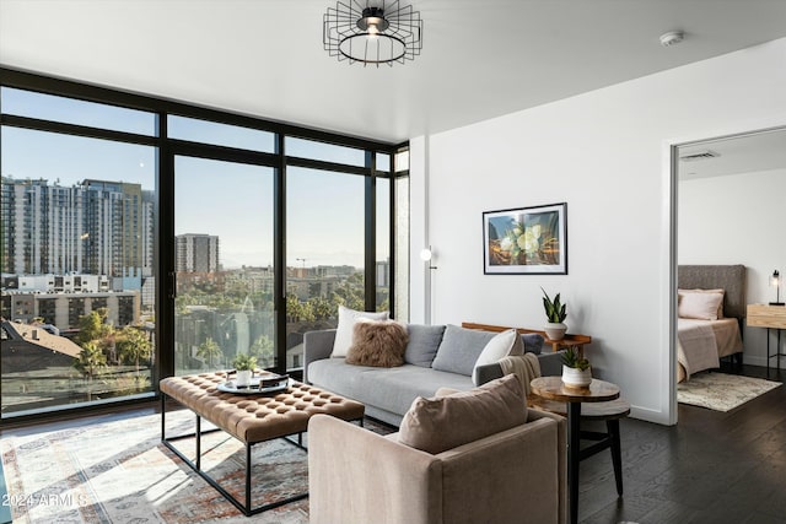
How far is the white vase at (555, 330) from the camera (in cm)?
443.8
